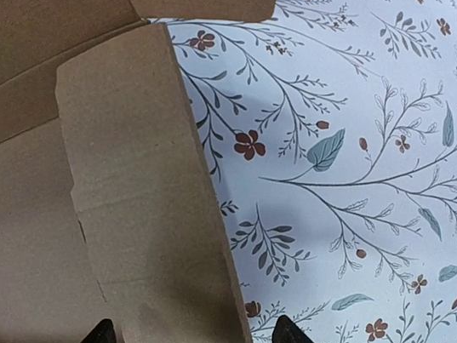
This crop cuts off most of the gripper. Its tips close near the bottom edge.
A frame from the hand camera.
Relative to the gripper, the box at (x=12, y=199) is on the left.
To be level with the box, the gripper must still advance 10.7 centimeters.
